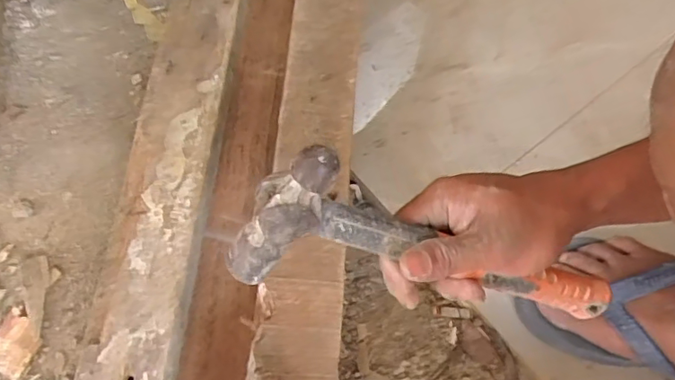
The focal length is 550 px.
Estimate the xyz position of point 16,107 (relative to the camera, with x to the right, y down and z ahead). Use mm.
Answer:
(-333, -86, 564)

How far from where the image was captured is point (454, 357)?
1.585 feet

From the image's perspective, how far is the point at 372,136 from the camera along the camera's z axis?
55.8 cm

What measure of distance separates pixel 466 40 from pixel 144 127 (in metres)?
0.360

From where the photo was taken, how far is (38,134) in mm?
556

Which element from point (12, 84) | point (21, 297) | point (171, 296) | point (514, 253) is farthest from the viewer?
point (12, 84)

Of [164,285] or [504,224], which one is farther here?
[164,285]

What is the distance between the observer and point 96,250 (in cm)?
51.4

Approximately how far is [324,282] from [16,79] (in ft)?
1.341

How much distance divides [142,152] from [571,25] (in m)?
0.494

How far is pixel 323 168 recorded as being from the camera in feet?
0.894

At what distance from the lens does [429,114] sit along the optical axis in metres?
0.570

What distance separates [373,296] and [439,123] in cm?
19.1

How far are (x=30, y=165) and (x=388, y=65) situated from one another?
0.384 metres

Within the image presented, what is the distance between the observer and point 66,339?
47.8 centimetres

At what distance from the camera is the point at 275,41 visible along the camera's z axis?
1.873ft

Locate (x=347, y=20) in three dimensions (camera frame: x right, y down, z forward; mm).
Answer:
(10, -168, 540)

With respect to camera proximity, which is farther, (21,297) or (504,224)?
(21,297)

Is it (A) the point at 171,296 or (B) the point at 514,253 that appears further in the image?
(A) the point at 171,296

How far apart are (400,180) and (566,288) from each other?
0.656 ft

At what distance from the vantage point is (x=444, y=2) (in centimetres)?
62.9

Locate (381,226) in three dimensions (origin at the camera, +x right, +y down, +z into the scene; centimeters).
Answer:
(2.5, 2.1, 31.1)

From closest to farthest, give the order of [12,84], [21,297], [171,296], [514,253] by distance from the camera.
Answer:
[514,253] < [171,296] < [21,297] < [12,84]
